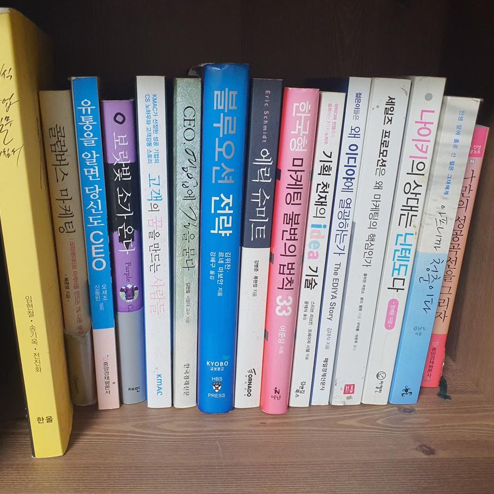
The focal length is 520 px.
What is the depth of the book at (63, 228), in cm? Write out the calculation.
Opposite edges: (53, 90), (85, 405)
Physical size ≈ 25.0 cm
Size in the image = sqrt((85 - 53)^2 + (405 - 90)^2) = 317 px
Distance from the camera = focal length * physical size / size in the image = 520 * 25.0 / 317 = 41.0 cm
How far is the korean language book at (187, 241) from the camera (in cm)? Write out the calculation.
Opposite edges: (187, 77), (187, 407)
Physical size ≈ 26.1 cm
Size in the image = 407 - 77 = 330 px
Distance from the camera = focal length * physical size / size in the image = 520 * 26.1 / 330 = 41.1 cm
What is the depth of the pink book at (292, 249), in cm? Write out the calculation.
Opposite edges: (302, 87), (272, 413)
Physical size ≈ 25.6 cm
Size in the image = sqrt((302 - 272)^2 + (413 - 87)^2) = 327 px
Distance from the camera = focal length * physical size / size in the image = 520 * 25.6 / 327 = 40.7 cm
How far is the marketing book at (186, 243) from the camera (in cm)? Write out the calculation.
Opposite edges: (186, 78), (186, 408)
Physical size ≈ 26.1 cm
Size in the image = 408 - 78 = 330 px
Distance from the camera = focal length * physical size / size in the image = 520 * 26.1 / 330 = 41.1 cm
